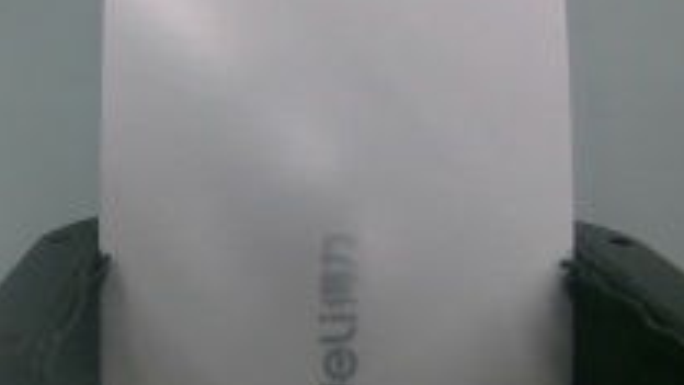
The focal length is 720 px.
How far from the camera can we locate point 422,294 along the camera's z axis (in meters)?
0.09

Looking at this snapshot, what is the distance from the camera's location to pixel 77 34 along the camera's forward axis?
153 mm

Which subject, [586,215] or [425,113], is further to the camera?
[586,215]

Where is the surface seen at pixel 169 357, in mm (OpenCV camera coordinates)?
(-21, 20, 85)

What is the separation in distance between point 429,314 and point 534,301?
0.01 m

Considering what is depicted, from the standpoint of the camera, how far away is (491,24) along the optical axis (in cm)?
9.4

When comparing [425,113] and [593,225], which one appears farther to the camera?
[593,225]

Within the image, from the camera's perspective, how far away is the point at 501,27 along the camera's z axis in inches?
3.69

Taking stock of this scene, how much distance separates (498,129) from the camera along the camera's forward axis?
91 mm

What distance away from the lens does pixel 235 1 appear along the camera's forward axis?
9.2cm

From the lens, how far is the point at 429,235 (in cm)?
8.8

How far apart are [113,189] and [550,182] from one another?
5.5 cm

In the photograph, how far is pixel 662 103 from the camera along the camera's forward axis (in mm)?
118

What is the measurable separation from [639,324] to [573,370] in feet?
0.05

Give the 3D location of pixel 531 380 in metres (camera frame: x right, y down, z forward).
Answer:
(0.023, 0.023, 0.089)

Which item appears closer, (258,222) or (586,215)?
(258,222)

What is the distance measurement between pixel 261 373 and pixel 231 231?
0.69 inches
